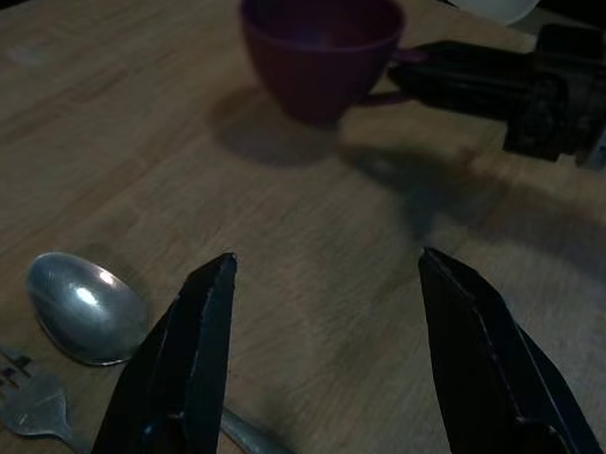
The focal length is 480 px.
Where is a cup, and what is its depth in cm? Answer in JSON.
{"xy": [321, 35], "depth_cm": 29.2}
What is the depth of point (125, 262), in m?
0.261
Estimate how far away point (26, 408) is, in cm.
20.2
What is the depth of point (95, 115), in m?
0.346
